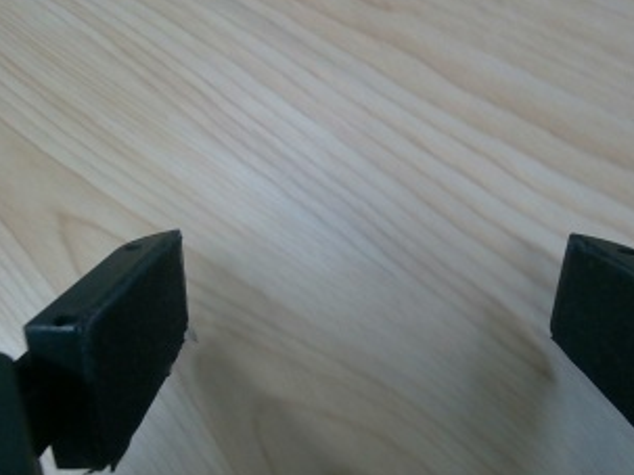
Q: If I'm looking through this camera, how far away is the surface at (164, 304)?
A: Roughly 83mm
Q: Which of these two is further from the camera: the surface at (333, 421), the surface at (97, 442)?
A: The surface at (333, 421)
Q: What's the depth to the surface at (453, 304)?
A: Roughly 111mm
